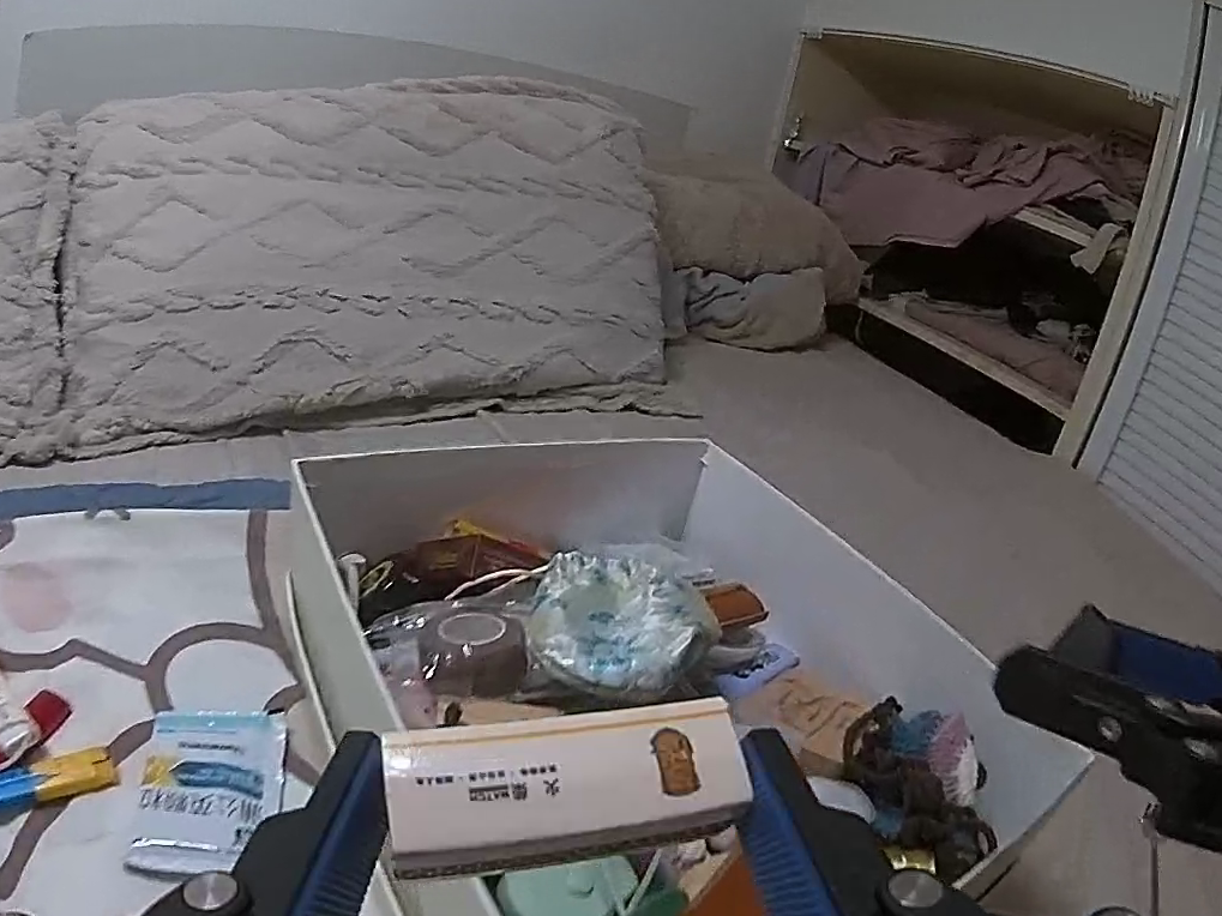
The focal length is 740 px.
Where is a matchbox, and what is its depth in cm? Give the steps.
Position in the image: (564, 787)
Edge pixels: (556, 715), (574, 856)
Span in the image = √((574 − 556)² + (856 − 715)²) = 142 px
Actual span ≈ 2.1 cm
Distance from the camera = focal length × actual span / span in the image = 740 × 2.1 / 142 = 10.9 cm
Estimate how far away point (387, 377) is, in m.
0.672
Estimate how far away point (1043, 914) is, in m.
0.308
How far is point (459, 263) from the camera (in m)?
0.710
